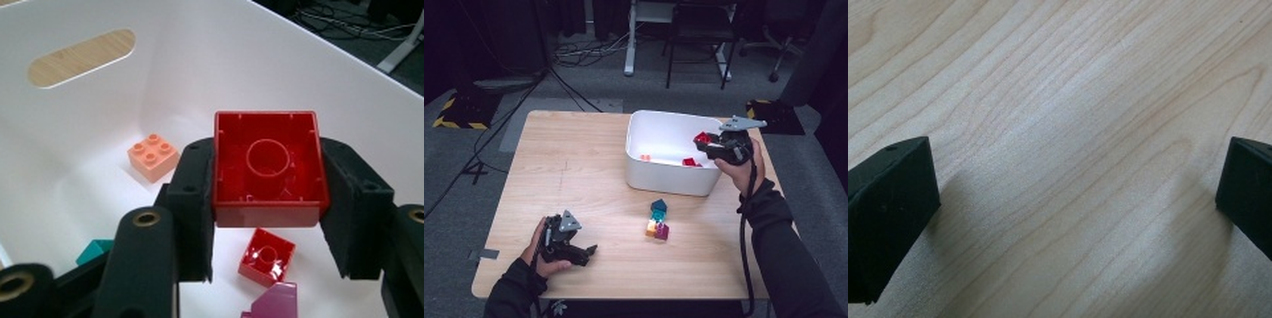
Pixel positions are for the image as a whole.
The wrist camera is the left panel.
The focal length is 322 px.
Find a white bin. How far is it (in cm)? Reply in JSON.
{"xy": [381, 89], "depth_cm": 17.6}
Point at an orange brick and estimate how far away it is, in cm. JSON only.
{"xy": [153, 157], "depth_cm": 27.4}
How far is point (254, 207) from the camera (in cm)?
8.8
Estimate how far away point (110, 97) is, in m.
0.27
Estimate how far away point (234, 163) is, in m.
0.11
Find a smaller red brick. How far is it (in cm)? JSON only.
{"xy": [265, 255], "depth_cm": 23.0}
